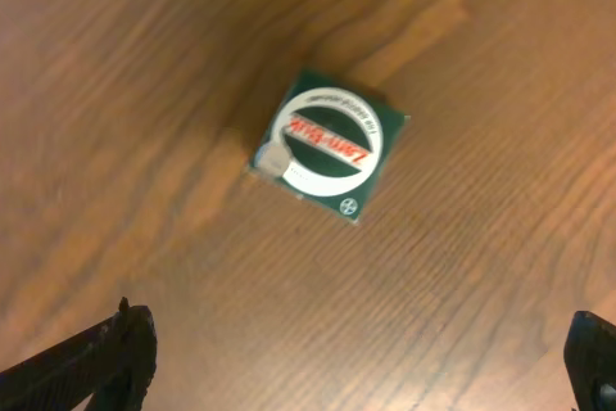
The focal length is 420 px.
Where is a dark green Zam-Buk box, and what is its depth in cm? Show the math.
Pixel: (330, 136)
Edges: (275, 118), (382, 169)
Apparent span = √((382 − 275)² + (169 − 118)²) = 119 px
Physical span ≈ 6.0 cm
Distance from the camera = focal length × physical span / apparent span = 420 × 6.0 / 119 = 21.2 cm
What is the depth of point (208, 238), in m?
0.229
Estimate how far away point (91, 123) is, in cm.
23.1
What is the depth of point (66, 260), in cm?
22.3
